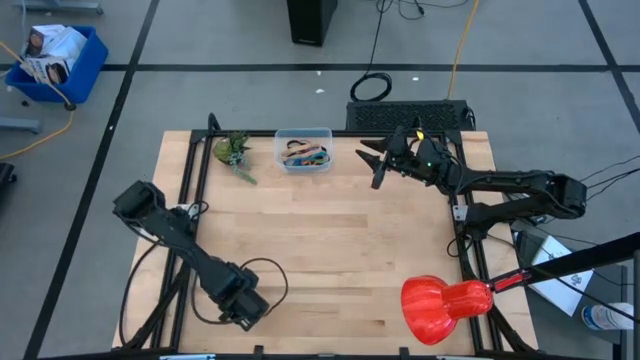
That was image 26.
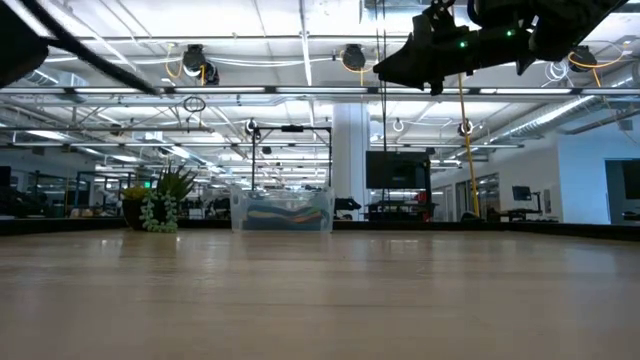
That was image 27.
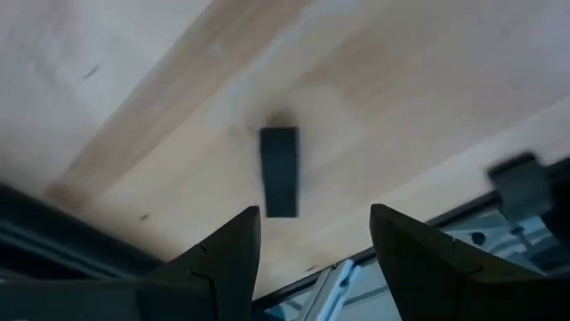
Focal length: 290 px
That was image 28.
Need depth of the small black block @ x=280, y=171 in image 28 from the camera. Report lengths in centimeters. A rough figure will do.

About 16 centimetres

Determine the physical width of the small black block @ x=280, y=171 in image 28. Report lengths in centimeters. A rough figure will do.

About 2 centimetres

